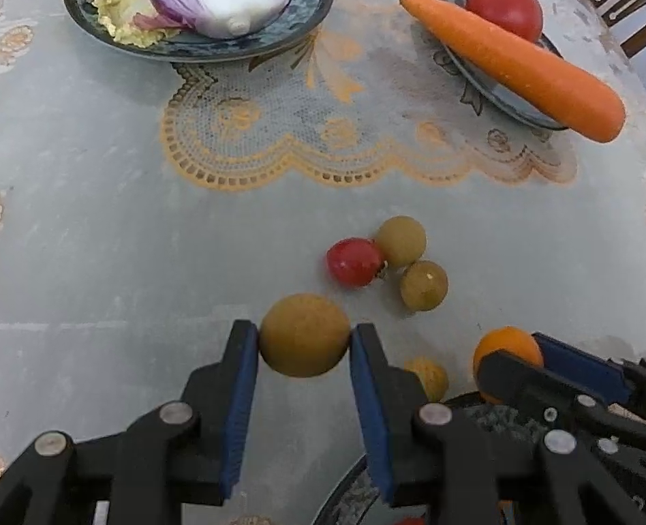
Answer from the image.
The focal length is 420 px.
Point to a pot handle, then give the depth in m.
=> can't see any pot handle
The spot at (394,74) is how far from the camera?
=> about 0.249 m
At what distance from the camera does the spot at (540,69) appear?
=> about 0.224 m
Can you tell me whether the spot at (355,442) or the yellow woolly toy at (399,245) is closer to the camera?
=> not in the image
